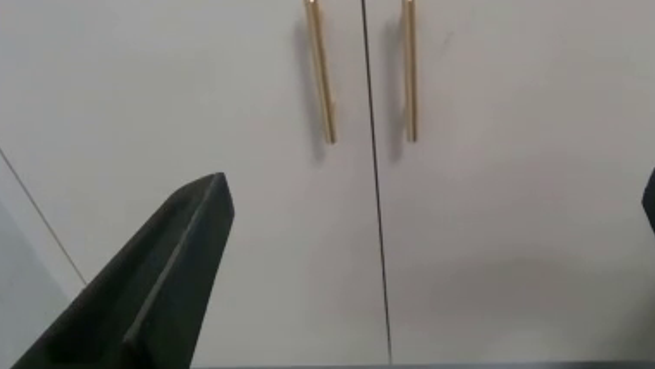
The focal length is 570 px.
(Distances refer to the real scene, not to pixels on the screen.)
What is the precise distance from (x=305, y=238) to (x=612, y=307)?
0.43 metres

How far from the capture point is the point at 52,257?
0.73 metres

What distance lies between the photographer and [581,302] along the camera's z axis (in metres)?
0.71

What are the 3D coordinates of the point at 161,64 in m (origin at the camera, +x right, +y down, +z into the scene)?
(-0.146, -0.107, 0.531)

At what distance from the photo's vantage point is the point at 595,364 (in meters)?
0.90

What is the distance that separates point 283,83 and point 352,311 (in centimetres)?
35.3

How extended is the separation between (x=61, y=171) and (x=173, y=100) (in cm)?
16.6

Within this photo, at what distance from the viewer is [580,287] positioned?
0.69 metres

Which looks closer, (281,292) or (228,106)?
(228,106)

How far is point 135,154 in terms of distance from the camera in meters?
0.60

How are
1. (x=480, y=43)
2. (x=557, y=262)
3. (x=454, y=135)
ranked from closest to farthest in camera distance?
(x=480, y=43), (x=454, y=135), (x=557, y=262)

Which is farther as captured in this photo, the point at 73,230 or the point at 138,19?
the point at 73,230

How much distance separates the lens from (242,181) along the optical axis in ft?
2.02

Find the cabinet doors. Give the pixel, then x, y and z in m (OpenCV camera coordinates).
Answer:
[366, 156], at (0.042, -0.029, 0.578)

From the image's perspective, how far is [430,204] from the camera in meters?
0.62

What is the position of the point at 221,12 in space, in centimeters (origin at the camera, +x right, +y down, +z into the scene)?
(-8.6, -14.3, 49.2)

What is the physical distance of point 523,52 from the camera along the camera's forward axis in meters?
0.49

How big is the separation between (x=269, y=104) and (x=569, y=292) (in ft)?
1.50
